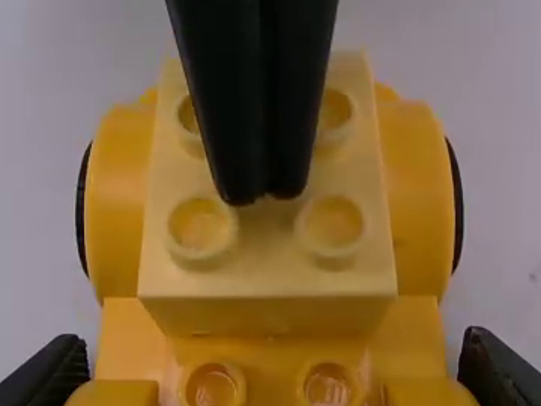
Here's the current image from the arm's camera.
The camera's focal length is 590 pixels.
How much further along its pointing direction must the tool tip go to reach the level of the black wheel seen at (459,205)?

0.010 m ahead.

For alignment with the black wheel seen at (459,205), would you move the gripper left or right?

The black wheel seen at (459,205)? right.

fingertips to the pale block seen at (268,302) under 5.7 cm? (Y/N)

Y.

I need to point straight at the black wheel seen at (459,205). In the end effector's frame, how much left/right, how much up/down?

It's 0.030 m to the right and 0.024 m up.

